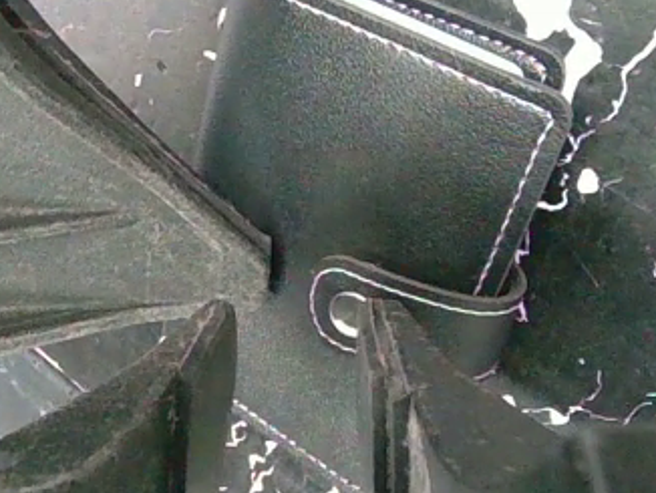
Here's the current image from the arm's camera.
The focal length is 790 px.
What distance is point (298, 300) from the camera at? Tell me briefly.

Approximately 17.4 cm.

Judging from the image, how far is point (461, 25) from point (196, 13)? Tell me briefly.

Looks like 7.1 cm.

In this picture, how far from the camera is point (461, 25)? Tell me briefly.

That's 15.1 cm.

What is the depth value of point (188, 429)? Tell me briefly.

Looks like 8.8 cm.

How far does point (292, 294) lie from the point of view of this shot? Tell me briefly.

Depth: 17.4 cm.

